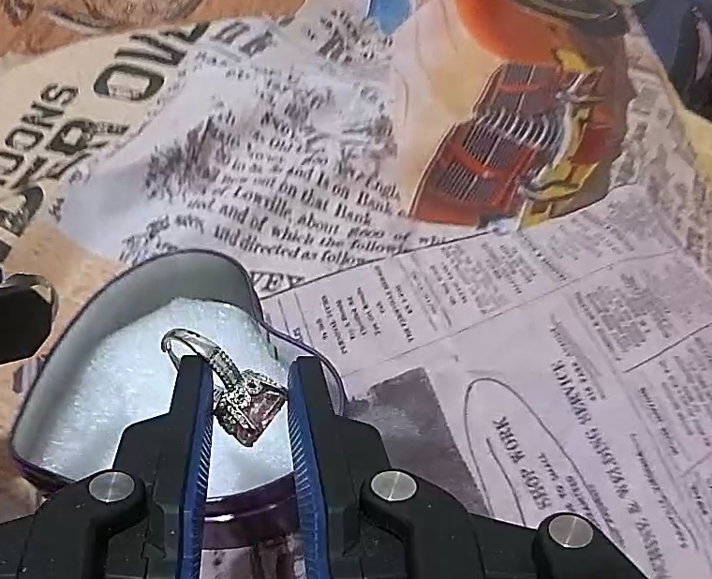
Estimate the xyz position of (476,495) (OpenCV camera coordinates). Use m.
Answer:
(0.039, 0.063, 0.169)

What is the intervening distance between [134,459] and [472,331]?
0.489ft

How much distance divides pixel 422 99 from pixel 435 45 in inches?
6.27

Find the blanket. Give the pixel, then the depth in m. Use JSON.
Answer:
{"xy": [541, 411], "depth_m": 0.190}

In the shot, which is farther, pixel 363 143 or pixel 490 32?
pixel 490 32

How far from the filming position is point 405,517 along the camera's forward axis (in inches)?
3.06

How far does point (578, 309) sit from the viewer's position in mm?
218

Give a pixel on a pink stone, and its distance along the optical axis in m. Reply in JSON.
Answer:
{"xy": [253, 411], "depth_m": 0.122}

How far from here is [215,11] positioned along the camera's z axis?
0.454 metres

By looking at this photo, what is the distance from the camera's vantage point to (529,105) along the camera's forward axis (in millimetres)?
364

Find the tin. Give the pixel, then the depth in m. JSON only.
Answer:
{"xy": [110, 308], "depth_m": 0.186}

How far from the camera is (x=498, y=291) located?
22.7cm

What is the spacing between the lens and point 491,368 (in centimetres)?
20.1

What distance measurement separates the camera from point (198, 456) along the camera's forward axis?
88 mm

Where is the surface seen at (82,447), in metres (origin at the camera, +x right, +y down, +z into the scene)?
(-0.079, 0.049, 0.155)

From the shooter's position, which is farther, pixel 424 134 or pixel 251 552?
pixel 424 134

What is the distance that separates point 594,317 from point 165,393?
0.528 feet

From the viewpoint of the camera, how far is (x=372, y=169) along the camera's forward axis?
0.893 ft

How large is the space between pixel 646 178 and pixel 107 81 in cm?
31.3
